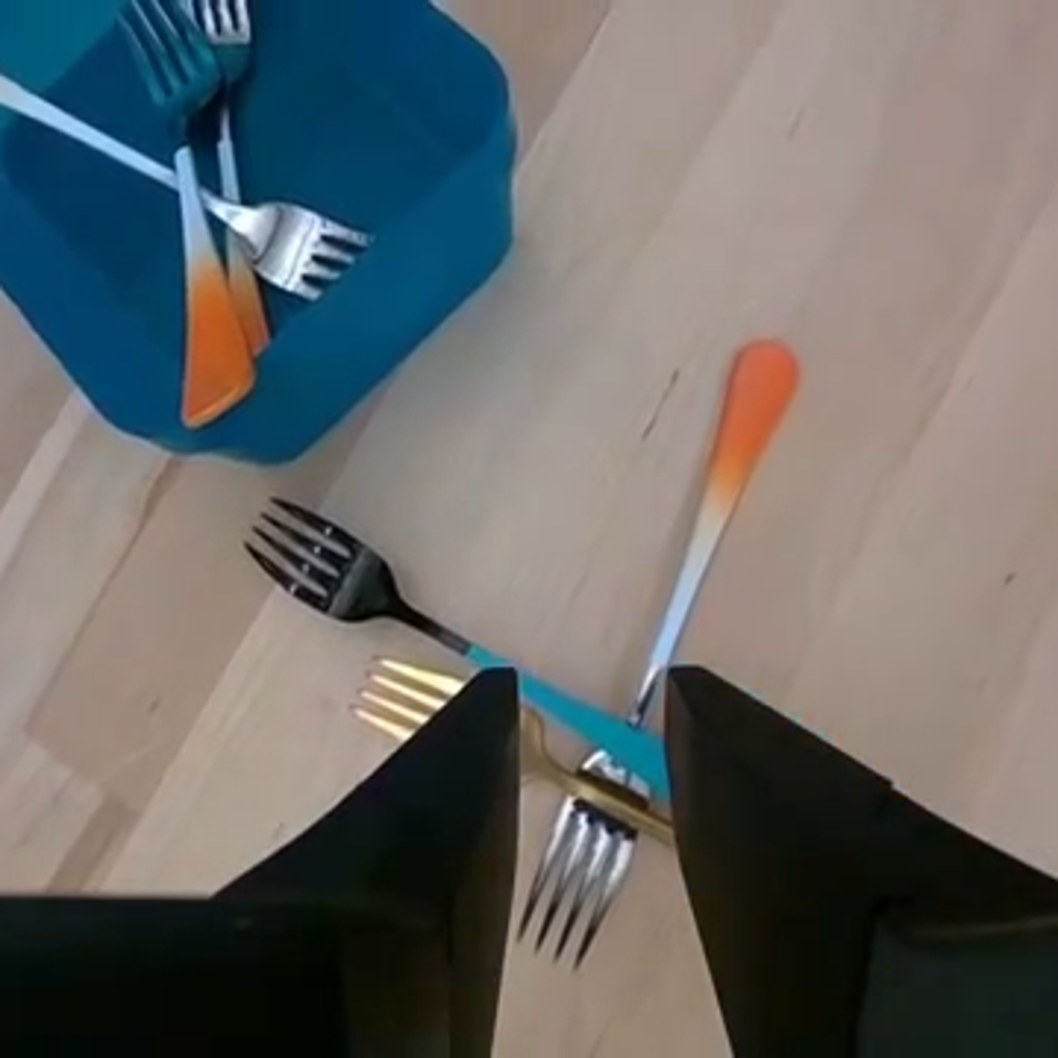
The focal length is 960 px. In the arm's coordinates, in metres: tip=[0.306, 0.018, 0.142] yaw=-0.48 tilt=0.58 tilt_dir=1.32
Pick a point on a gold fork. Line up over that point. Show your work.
Gold fork: at (407, 697)
Where the gripper would land: (622, 730)
Error right in the image ~ -0.059 m
Error up in the image ~ 0.010 m
Image right, in the arm's axes = (cos(yaw), sin(yaw)) = (cos(-0.48), sin(-0.48)) = (0.887, -0.462)
Image up, in the arm's axes = (-sin(yaw), cos(yaw)) = (0.462, 0.887)
Move = error right * image right + error up * image up = -0.059 * (0.887, -0.462) + 0.010 * (0.462, 0.887) = (-0.048, 0.036) m
New position = tip + move = (0.306, 0.018) + (-0.048, 0.036) = (0.258, 0.054) m
Length of the move = sqrt((-0.048)**2 + 0.036**2) = 0.060 m
Already lined up (within 0.02 m)? 0.060 >= 0.02, so no
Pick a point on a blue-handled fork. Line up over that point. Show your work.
Blue-handled fork: at (430, 624)
Where the gripper would land: (622, 730)
Error right in the image ~ -0.052 m
Error up in the image ~ 0.029 m
Image right, in the arm's axes = (cos(yaw), sin(yaw)) = (cos(-0.48), sin(-0.48)) = (0.887, -0.462)
Image up, in the arm's axes = (-sin(yaw), cos(yaw)) = (0.462, 0.887)
Move = error right * image right + error up * image up = -0.052 * (0.887, -0.462) + 0.029 * (0.462, 0.887) = (-0.033, 0.050) m
New position = tip + move = (0.306, 0.018) + (-0.033, 0.050) = (0.273, 0.068) m
Length of the move = sqrt((-0.033)**2 + 0.050**2) = 0.060 m
Already lined up (within 0.02 m)? 0.060 >= 0.02, so no
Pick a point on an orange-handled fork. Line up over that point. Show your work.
Orange-handled fork: at (706, 506)
Where the gripper would land: (622, 730)
Error right in the image ~ 0.024 m
Error up in the image ~ 0.061 m
Image right, in the arm's axes = (cos(yaw), sin(yaw)) = (cos(-0.48), sin(-0.48)) = (0.887, -0.462)
Image up, in the arm's axes = (-sin(yaw), cos(yaw)) = (0.462, 0.887)
Move = error right * image right + error up * image up = 0.024 * (0.887, -0.462) + 0.061 * (0.462, 0.887) = (0.049, 0.043) m
New position = tip + move = (0.306, 0.018) + (0.049, 0.043) = (0.355, 0.061) m
Length of the move = sqrt(0.049**2 + 0.043**2) = 0.065 m
Already lined up (within 0.02 m)? 0.065 >= 0.02, so no
